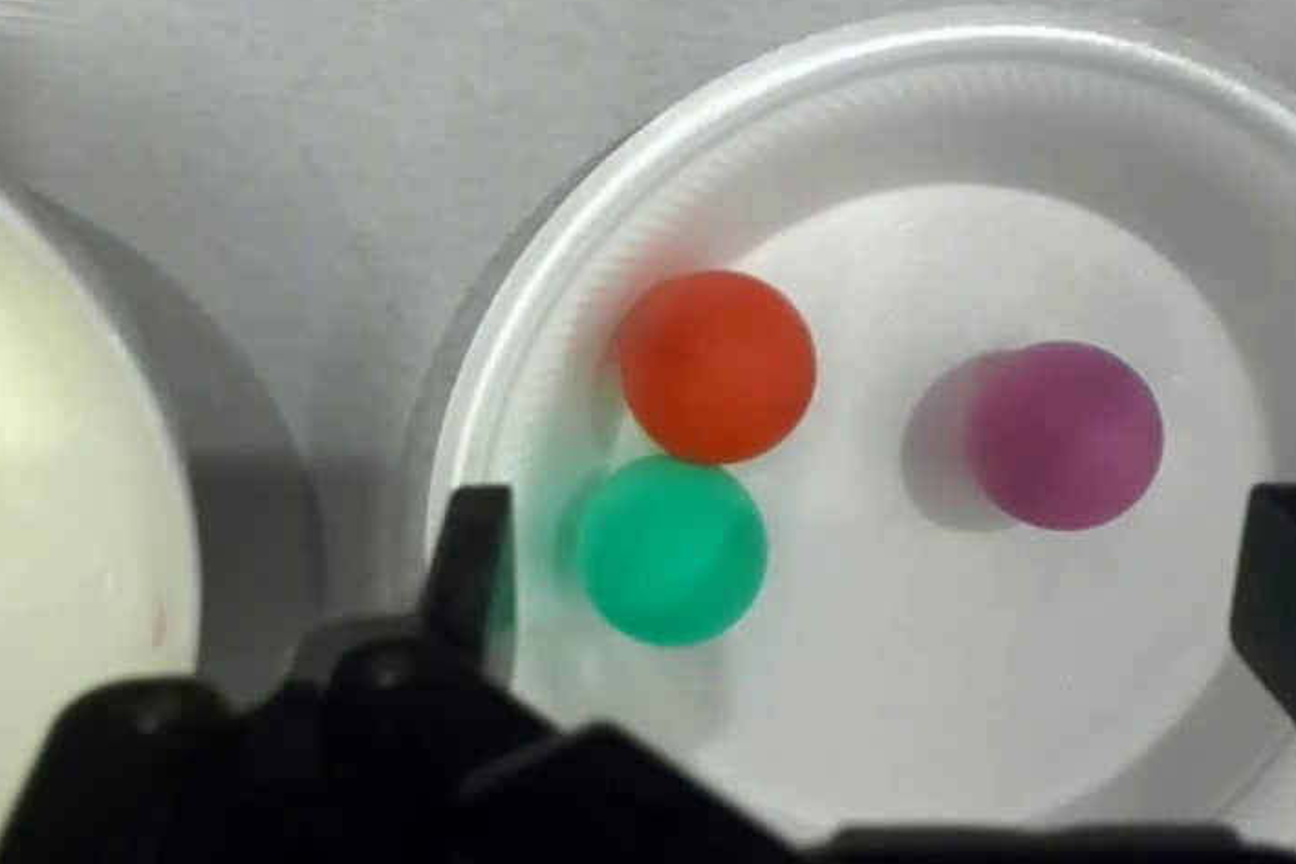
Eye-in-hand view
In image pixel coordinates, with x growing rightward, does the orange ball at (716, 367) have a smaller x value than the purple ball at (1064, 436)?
yes
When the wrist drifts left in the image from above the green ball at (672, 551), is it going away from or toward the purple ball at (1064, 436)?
away from
